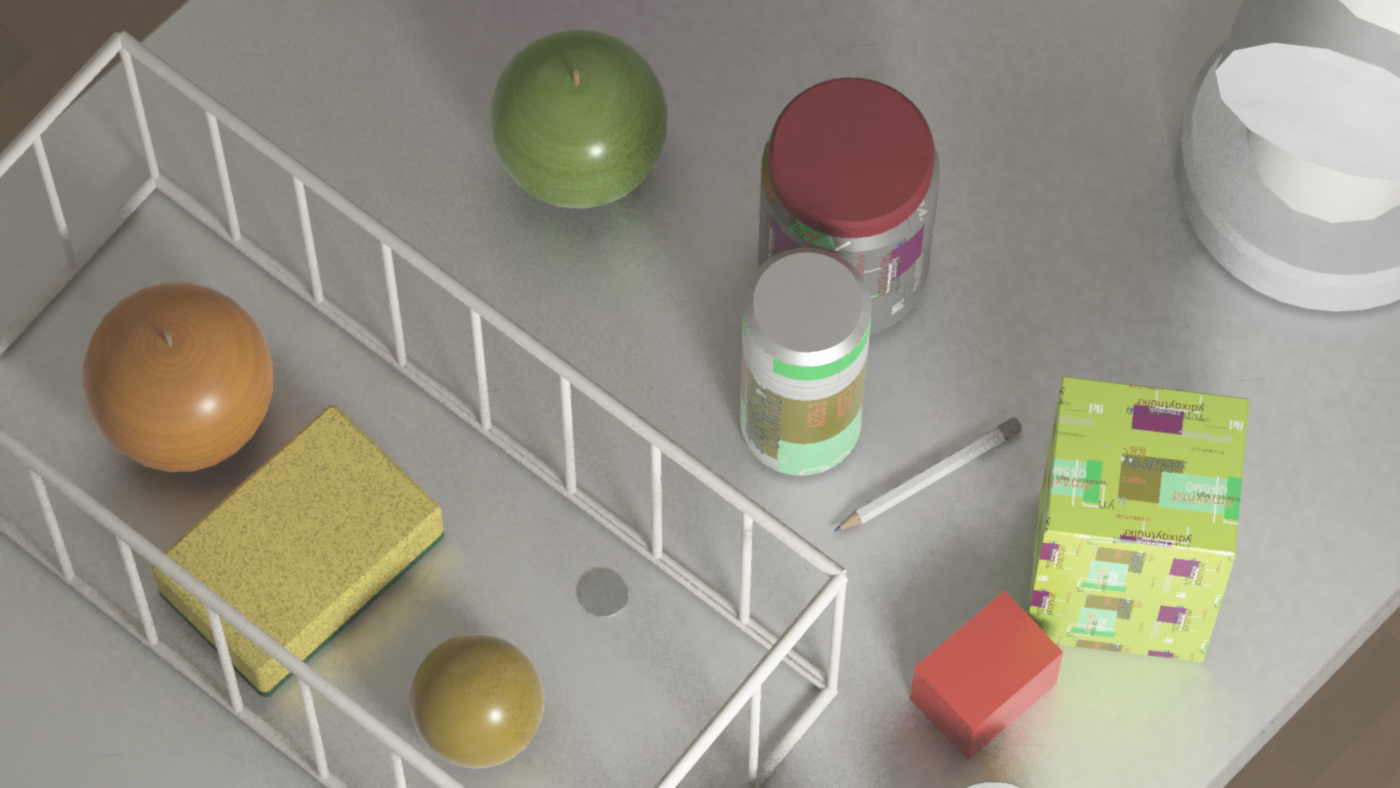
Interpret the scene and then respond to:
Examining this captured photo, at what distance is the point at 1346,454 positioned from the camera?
2.128 meters

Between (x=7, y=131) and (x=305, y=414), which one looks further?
(x=7, y=131)

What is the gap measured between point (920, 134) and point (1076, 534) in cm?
19.4

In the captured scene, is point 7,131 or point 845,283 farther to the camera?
point 7,131

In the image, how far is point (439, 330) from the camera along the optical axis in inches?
84.59

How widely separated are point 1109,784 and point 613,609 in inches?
8.86

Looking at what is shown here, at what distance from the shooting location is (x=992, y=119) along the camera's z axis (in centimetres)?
218.7

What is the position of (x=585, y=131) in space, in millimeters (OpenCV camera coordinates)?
(-50, -114, 2110)

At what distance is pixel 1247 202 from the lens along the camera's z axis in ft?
7.002

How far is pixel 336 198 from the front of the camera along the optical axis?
2009mm

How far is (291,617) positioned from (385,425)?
112mm

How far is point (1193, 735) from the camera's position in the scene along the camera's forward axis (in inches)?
81.86

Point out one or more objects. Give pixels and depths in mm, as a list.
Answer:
- pencil [932,473]: 2116 mm
- can [804,360]: 2001 mm

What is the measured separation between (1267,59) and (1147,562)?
0.689 ft

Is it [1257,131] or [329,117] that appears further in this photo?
[329,117]

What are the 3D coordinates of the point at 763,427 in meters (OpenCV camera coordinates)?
(0.027, 0.014, 2.082)

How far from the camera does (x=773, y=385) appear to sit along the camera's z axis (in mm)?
2032

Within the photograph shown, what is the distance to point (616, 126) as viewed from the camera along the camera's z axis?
211.3 cm
